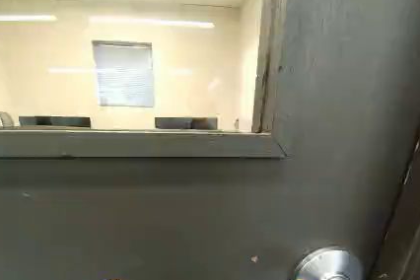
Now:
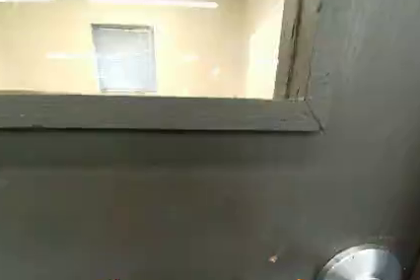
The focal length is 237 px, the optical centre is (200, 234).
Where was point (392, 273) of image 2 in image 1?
[355, 271]
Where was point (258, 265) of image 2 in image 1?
[241, 266]
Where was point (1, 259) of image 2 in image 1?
[5, 259]
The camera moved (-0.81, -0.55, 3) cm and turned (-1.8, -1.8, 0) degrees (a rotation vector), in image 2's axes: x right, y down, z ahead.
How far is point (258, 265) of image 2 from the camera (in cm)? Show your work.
In image 1: (241, 266)
Lens distortion: small
Without the rotation = (241, 266) rotated by (1.8, 1.8, 0) degrees = (249, 259)
Shift in x = 249 - 258 = -9 px, too small to triangulate
Depth by eye ≈ 23.5 cm
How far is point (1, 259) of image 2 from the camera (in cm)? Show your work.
In image 1: (5, 259)
Lens distortion: small
Without the rotation = (5, 259) rotated by (1.8, 1.8, 0) degrees = (18, 251)
Shift in x = 18 - 1 = 17 px
Pixels from centre = 18 - 200 = -182 px
Depth = (focal length × move right - pixels from centre × move ahead) / shift = (237 × (-0.81) - (-182) × 3) / 17 = (-191.97 - (-546)) / 17 = 354.03 / 17 = 20.8 cm
